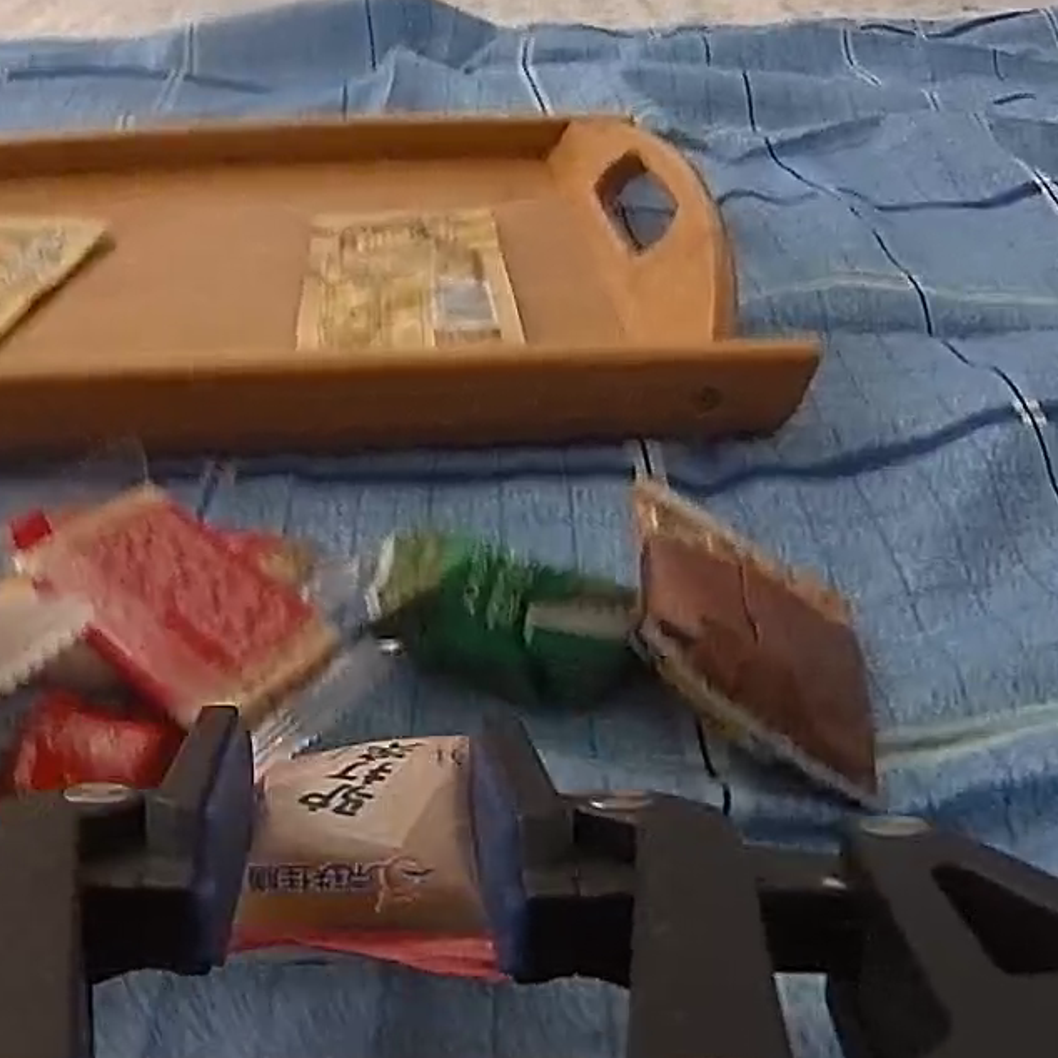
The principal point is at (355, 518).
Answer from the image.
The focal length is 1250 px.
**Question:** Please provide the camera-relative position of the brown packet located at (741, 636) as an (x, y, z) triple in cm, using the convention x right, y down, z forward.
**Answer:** (6.7, 3.5, 21.2)

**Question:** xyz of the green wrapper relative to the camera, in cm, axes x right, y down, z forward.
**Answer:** (3.2, 3.7, 22.5)

